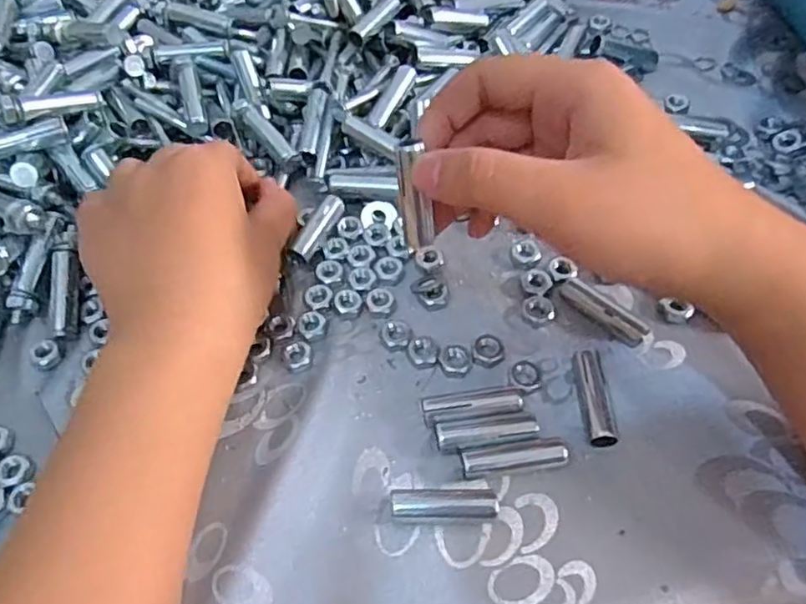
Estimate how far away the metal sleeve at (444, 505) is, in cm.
24.7
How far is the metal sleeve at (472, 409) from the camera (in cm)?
26.8
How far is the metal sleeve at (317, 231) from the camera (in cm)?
32.2
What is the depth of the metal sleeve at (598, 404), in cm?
26.7
